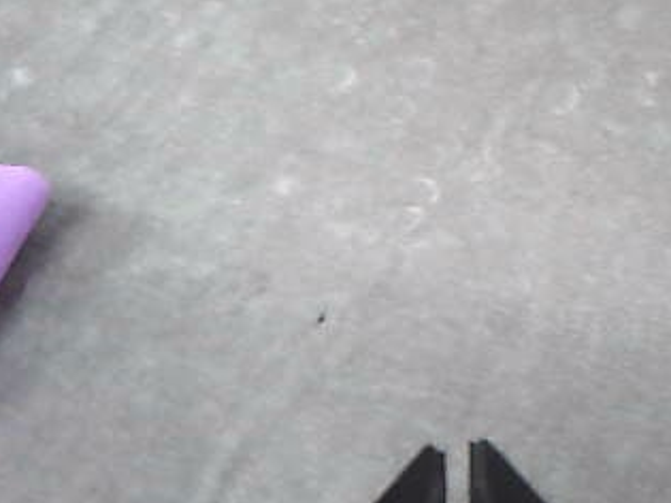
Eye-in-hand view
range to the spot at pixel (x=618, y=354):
27.9 cm
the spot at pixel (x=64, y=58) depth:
39.7 cm
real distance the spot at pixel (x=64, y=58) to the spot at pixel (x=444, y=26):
15.0 cm
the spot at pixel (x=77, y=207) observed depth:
35.3 cm
